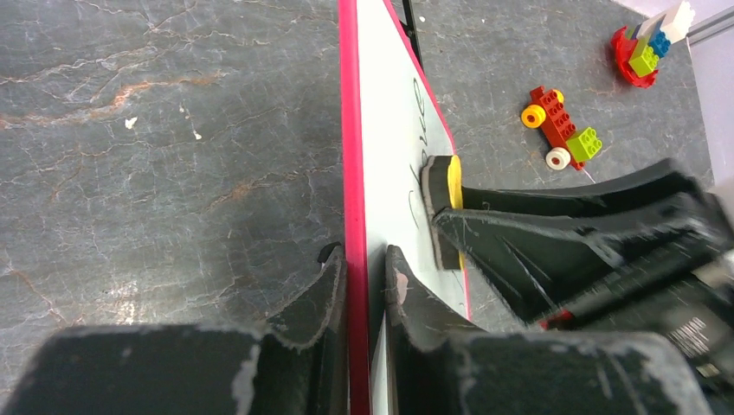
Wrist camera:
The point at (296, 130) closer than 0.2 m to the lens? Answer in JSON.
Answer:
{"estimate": false}
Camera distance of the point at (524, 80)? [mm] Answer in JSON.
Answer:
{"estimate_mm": 494}
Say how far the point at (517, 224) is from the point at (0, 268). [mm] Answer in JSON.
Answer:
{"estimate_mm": 323}
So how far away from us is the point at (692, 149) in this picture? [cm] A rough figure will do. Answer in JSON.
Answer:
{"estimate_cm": 67}
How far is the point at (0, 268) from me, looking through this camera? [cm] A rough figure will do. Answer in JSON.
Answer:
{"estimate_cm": 24}
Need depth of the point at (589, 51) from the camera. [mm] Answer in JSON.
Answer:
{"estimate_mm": 572}
